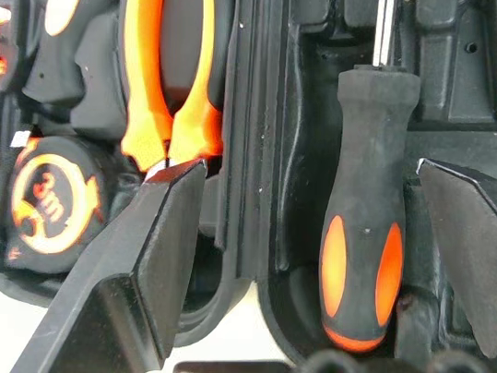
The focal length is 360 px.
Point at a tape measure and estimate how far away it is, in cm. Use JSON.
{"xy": [49, 201], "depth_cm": 15.0}
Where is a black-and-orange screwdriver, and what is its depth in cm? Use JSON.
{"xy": [366, 217], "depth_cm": 9.8}
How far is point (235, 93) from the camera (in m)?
0.121
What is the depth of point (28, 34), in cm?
16.9
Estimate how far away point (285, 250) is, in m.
0.117
